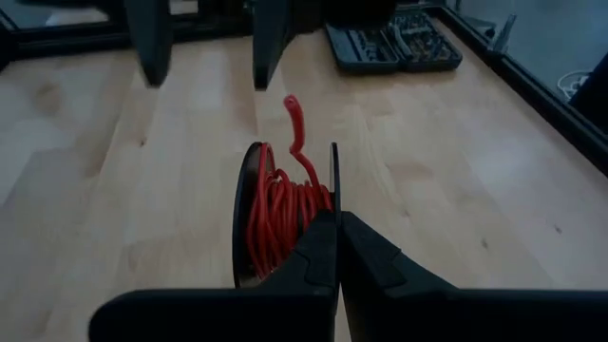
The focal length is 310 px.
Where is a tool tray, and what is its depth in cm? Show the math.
Pixel: (408, 47)
Edges: (331, 43), (447, 39)
Size in pixels = sqrt((447 - 331)^2 + (43 - 39)^2) = 116 px
Physical size: about 17.5 cm
Depth = focal length * physical size / size in pixels = 310 * 17.5 / 116 = 46.8 cm
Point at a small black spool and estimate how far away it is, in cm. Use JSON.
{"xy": [243, 274], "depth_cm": 10.7}
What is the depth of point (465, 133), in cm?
35.5
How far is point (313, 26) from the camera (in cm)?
15.9
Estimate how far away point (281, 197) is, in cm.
11.5
